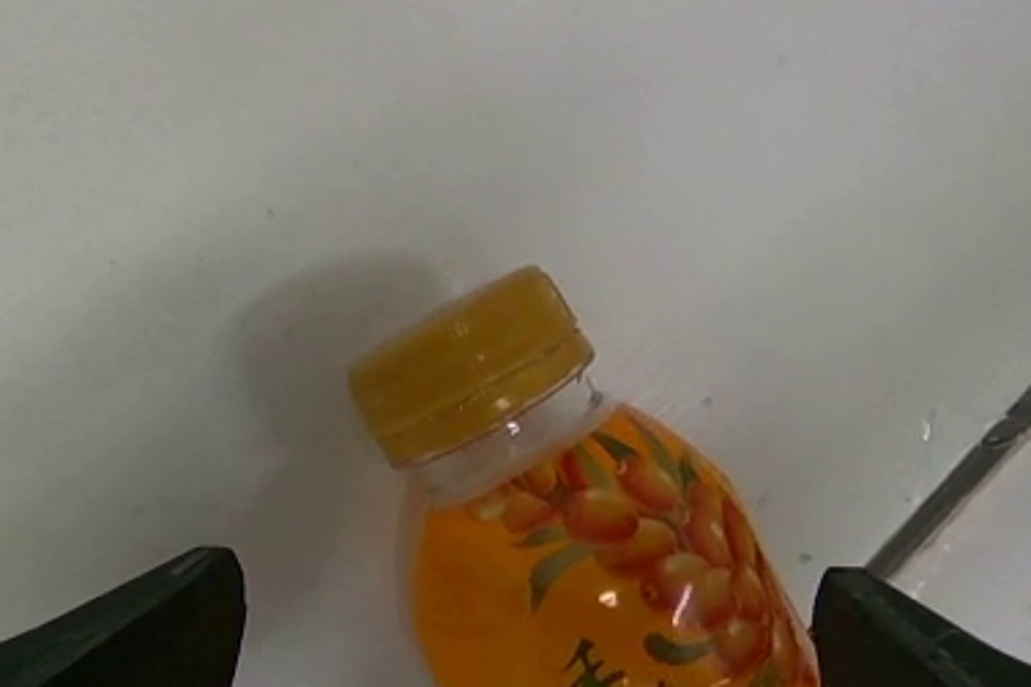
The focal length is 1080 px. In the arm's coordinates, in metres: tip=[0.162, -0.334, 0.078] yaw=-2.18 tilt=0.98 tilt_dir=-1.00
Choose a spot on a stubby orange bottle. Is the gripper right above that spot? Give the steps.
Stubby orange bottle: pixel (619, 652)
Where the gripper would land: (446, 569)
Offset right in the image ≈ 0.019 m
Offset up in the image ≈ -0.012 m
Image right, in the arm's axes = (cos(yaw), sin(yaw)) = (cos(-2.18), sin(-2.18)) = (-0.572, -0.820)
Image up, in the arm's axes = (-sin(yaw), cos(yaw)) = (0.820, -0.572)
Move = offset right * image right + offset up * image up = 0.019 * (-0.572, -0.820) + (-0.012) * (0.820, -0.572) = (-0.021, -0.009) m
New position = tip + move = (0.162, -0.334) + (-0.021, -0.009) = (0.141, -0.343) m
Distance to move = sqrt((-0.021)^2 + (-0.009)^2) = 0.023 m
Lined up (within 0.02 m)? 0.023 >= 0.02, so no
